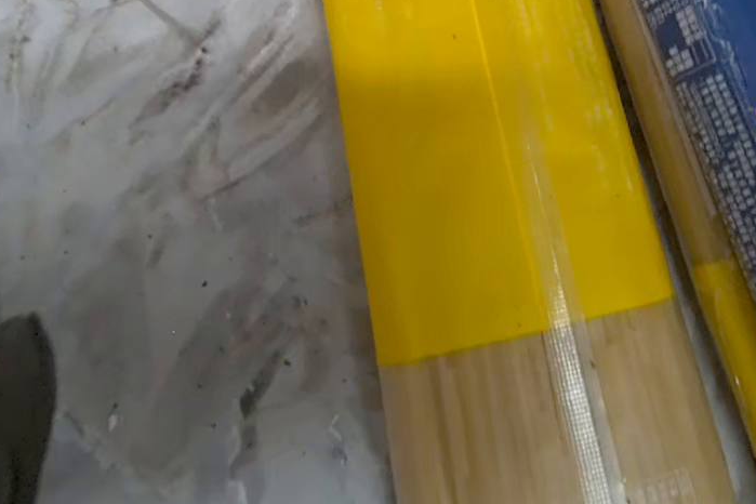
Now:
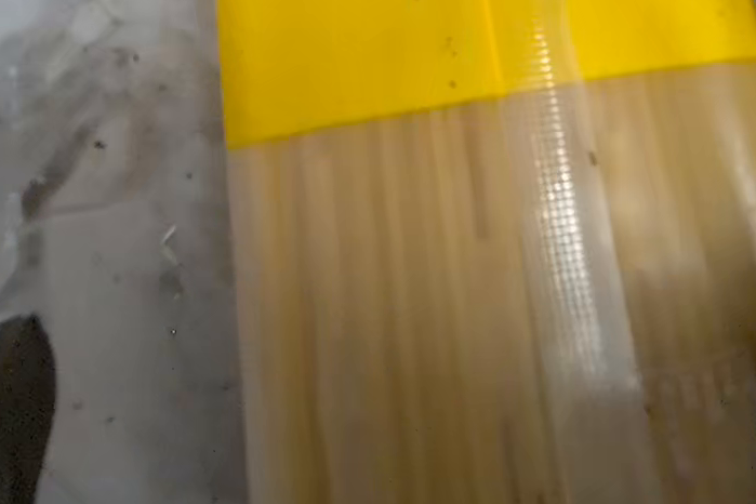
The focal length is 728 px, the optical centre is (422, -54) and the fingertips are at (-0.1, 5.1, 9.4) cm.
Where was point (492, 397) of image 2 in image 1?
[554, 503]
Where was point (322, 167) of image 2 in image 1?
[449, 375]
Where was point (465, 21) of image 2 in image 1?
[522, 287]
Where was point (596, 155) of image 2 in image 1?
[594, 361]
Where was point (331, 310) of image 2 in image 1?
[461, 461]
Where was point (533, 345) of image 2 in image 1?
[573, 472]
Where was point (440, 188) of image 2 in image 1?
[517, 384]
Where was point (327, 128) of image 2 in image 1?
[450, 352]
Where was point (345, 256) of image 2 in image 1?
[467, 428]
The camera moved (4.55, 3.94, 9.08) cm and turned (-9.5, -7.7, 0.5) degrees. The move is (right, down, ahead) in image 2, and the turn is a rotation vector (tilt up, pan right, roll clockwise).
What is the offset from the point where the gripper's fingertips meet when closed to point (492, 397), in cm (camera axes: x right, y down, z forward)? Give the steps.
Same point in image 1: (554, 503)
Lens distortion: small
Corrected for the turn = (554, 503) rotated by (9.5, 7.7, -0.5) degrees = (643, 344)
Disparity in x = 643 - 492 = 151 px
Pixels from centre = 643 - 422 = 221 px
Depth = (focal length · move right - pixels from centre · move ahead) / disparity = (728 · 4.55 - 221 · 9.08) / 151 = (3312.4 - 2006.68) / 151 = 1305.72 / 151 = 8.6 cm
Right of the camera ≈ 0.8 cm
Down from the camera ≈ 5.0 cm
Offset = (right, down, depth) - fingertips = (0.8, 5.0, 8.6) - (-0.1, 5.1, 9.4) = (0.9, -0.1, -0.8) cm
Between the fingers? yes
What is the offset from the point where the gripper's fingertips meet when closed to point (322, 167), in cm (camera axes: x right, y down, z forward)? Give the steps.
Same point in image 1: (449, 375)
Lens distortion: small
Corrected for the turn = (449, 375) rotated by (9.5, 7.7, -0.5) degrees = (545, 229)
Disparity in x = 545 - 322 = 223 px
Pixels from centre = 545 - 422 = 123 px
Depth = (focal length · move right - pixels from centre · move ahead) / disparity = (728 · 4.55 - 123 · 9.08) / 223 = (3312.4 - 1116.84) / 223 = 2195.56 / 223 = 9.8 cm
Right of the camera ≈ -1.3 cm
Down from the camera ≈ 2.8 cm
Offset = (right, down, depth) - fingertips = (-1.3, 2.8, 9.8) - (-0.1, 5.1, 9.4) = (-1.2, -2.3, 0.4) cm
Between the fingers? no
